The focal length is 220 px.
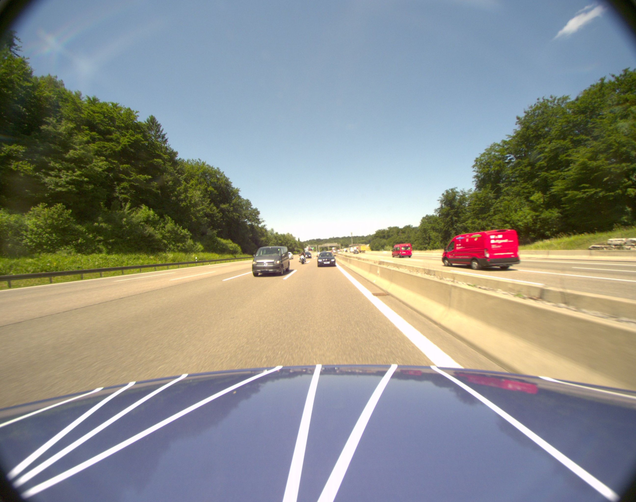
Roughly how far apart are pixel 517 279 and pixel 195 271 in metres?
24.0

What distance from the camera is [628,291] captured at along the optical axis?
7.41 meters

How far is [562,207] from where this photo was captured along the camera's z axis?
34322 mm

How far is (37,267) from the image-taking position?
670 inches

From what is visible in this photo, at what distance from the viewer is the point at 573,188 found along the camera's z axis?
1114 inches

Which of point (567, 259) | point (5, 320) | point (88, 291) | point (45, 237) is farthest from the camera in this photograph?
point (45, 237)

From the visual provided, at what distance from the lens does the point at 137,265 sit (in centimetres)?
2569

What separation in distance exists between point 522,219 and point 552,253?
114ft

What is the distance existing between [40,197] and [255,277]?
24255 mm

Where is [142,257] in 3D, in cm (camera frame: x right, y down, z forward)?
(-2194, 48, 2766)

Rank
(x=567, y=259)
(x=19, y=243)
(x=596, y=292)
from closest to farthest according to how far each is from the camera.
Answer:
(x=596, y=292)
(x=567, y=259)
(x=19, y=243)

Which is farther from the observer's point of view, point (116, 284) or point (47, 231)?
point (47, 231)

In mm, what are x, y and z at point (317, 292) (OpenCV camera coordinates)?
(-81, 1554, 8970)

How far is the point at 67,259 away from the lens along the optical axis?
2009 centimetres

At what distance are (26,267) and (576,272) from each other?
117ft

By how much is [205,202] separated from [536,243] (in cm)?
6309

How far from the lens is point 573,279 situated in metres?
9.98

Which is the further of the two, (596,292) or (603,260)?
(603,260)

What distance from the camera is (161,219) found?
3561 centimetres

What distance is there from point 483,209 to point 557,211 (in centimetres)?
1957

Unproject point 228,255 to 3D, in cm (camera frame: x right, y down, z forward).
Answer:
(-2098, 35, 5149)

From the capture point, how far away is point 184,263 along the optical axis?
2920cm

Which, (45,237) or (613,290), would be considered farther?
(45,237)
